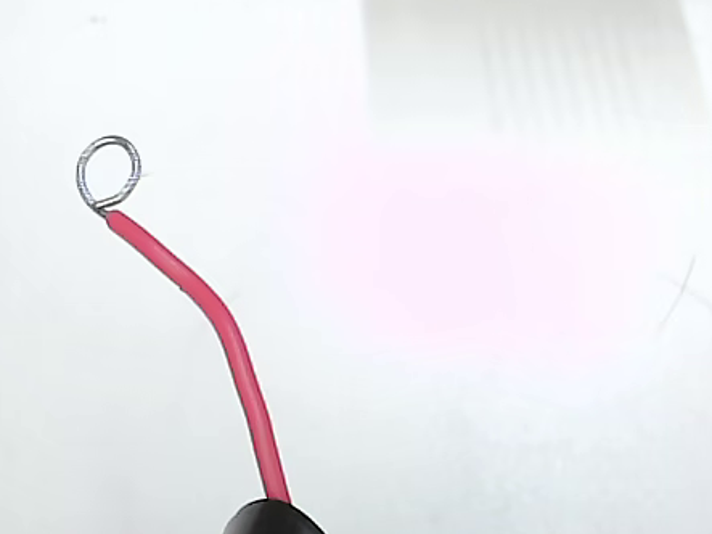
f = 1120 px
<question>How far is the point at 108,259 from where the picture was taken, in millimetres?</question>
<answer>265 millimetres</answer>
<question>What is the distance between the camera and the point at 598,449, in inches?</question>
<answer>9.5 inches</answer>
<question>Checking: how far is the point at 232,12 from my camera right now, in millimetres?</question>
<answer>298 millimetres</answer>
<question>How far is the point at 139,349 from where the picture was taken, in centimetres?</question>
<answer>25.5 centimetres</answer>
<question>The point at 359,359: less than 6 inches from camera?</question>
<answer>no</answer>
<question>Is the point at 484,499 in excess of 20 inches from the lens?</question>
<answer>no</answer>
